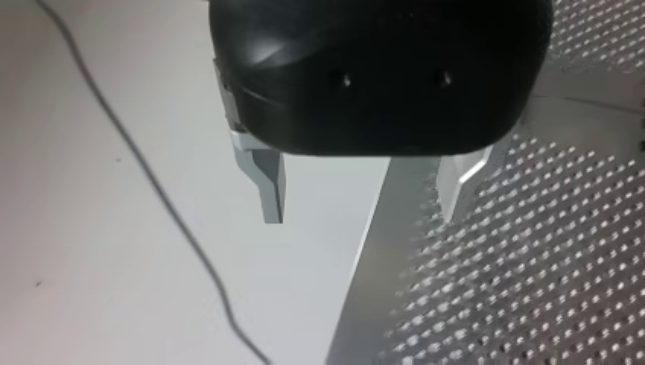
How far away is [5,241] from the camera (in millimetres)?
541

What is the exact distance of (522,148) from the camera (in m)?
0.511

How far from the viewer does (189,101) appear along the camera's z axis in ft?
1.980

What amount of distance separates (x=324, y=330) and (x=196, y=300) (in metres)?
0.137

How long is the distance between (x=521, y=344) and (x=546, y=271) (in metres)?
0.077

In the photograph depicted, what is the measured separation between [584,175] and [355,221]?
246mm

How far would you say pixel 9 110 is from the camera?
62.9 cm

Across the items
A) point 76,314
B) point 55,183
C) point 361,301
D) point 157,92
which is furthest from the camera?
point 157,92

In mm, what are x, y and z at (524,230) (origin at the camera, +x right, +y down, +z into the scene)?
(199, 34, 471)

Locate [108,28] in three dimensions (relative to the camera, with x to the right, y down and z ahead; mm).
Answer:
(-320, -246, 677)

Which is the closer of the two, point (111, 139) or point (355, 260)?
point (355, 260)

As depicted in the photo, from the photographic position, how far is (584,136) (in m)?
0.508

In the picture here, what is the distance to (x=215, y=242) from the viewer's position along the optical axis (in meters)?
0.512

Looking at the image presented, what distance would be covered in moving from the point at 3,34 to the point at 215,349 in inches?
23.59

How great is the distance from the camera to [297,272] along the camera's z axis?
48.8 centimetres

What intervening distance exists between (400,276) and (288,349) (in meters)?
0.132

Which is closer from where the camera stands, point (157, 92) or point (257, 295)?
point (257, 295)

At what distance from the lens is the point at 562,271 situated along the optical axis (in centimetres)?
44.9

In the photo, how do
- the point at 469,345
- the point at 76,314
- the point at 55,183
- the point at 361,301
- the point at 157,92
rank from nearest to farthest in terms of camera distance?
the point at 469,345
the point at 361,301
the point at 76,314
the point at 55,183
the point at 157,92

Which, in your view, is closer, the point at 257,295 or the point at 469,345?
the point at 469,345

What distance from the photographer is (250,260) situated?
1.638ft

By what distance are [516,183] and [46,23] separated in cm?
70.1

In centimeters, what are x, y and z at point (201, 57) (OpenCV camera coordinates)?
(-17.3, -19.1, 63.4)
